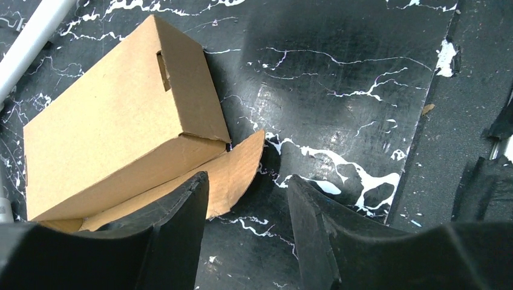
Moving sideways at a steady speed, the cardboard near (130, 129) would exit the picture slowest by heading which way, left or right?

Right

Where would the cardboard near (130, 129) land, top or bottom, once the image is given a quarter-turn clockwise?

Top

